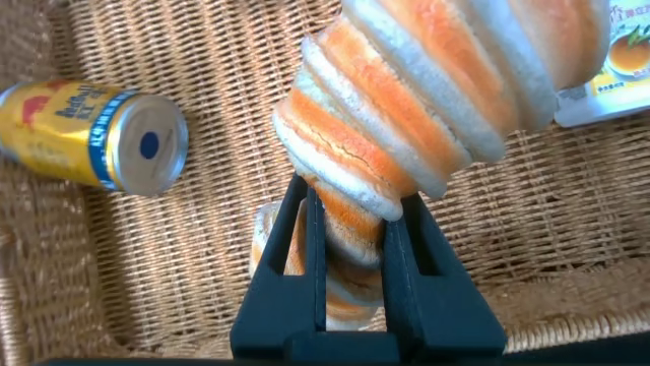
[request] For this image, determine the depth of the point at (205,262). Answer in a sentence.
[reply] From where the picture was taken, the point at (205,262) is about 23.9 centimeters away.
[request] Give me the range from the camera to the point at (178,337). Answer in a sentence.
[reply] The depth of the point at (178,337) is 24.3 centimeters.
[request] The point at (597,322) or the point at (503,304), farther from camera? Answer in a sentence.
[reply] Of the point at (597,322) and the point at (503,304), the more remote from the camera is the point at (503,304).
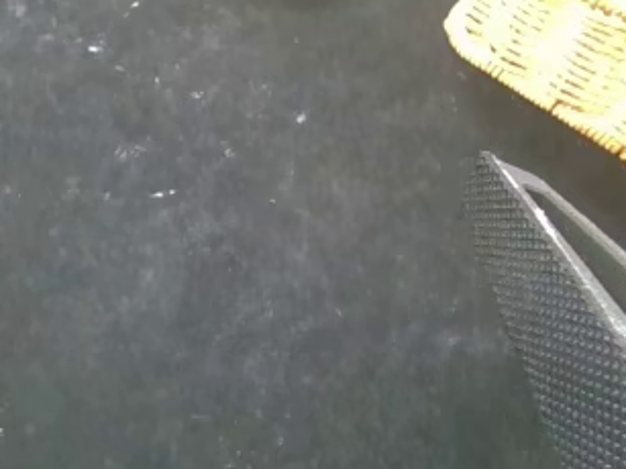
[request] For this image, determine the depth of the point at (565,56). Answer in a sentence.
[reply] From where the picture was taken, the point at (565,56) is about 28.9 centimeters away.
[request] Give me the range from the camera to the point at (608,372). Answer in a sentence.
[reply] The depth of the point at (608,372) is 9.4 centimeters.
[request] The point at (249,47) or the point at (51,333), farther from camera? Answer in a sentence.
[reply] Of the point at (249,47) and the point at (51,333), the more remote from the camera is the point at (249,47).
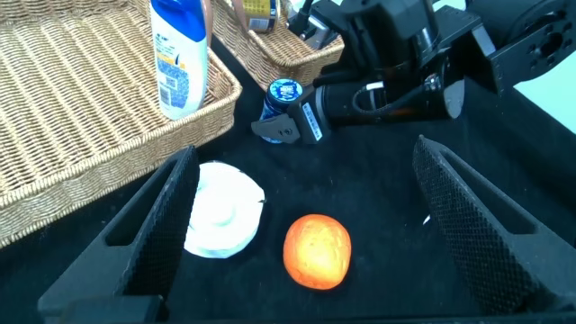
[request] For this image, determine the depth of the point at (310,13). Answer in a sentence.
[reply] From where the picture was taken, the point at (310,13) is about 26.0 centimeters away.
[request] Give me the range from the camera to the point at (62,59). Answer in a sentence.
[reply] The depth of the point at (62,59) is 38.0 centimeters.
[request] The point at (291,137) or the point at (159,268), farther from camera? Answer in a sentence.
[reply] Of the point at (291,137) and the point at (159,268), the more remote from the camera is the point at (291,137).
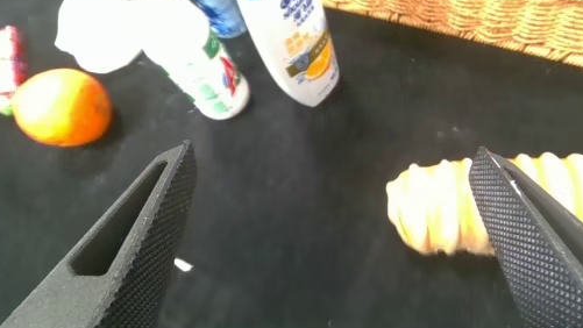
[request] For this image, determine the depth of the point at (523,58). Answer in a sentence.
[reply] From where the picture was taken, the point at (523,58) is about 29.9 centimeters away.
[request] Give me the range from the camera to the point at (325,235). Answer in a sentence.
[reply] The depth of the point at (325,235) is 28.4 centimeters.
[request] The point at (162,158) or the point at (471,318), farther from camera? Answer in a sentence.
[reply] Of the point at (162,158) and the point at (471,318), the more remote from the camera is the point at (471,318).
